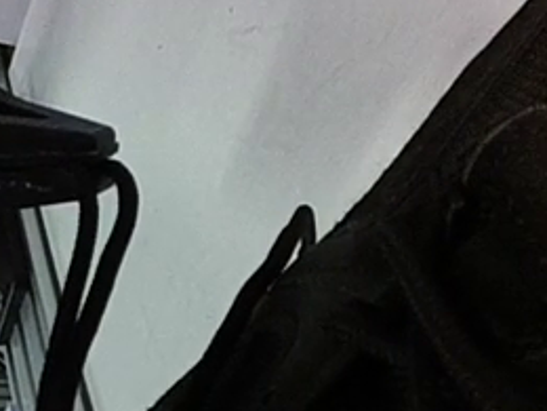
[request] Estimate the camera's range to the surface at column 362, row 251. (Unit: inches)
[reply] 4.2
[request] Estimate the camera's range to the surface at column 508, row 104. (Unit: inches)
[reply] 3.6
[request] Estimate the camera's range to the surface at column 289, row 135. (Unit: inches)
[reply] 9.9
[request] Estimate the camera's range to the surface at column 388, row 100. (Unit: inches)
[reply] 8.4
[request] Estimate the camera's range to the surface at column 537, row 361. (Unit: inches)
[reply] 3.1
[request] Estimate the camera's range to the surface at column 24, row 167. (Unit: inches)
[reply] 5.8
